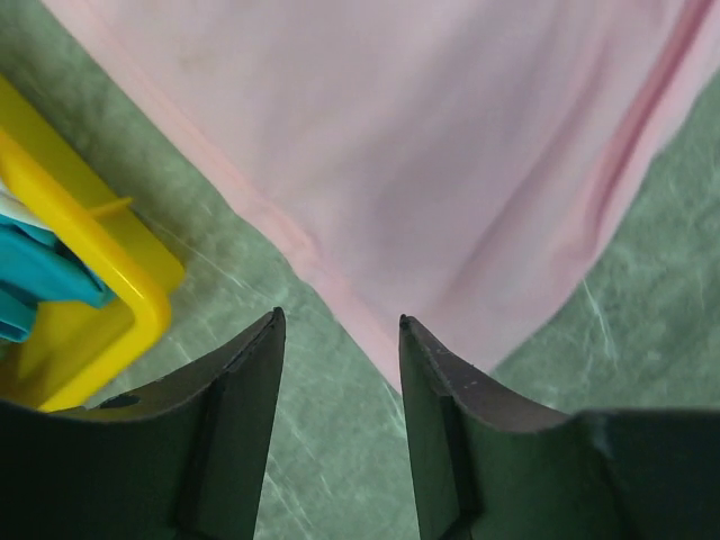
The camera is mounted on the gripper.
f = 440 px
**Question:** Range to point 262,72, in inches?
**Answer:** I'd say 8 in.

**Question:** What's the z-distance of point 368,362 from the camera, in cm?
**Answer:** 27 cm or so.

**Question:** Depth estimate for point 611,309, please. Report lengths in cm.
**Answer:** I'd say 24 cm.

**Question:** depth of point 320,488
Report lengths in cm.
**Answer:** Depth: 30 cm.

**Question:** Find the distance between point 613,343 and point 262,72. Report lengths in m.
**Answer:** My estimate is 0.24 m.

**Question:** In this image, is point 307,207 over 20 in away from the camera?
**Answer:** No

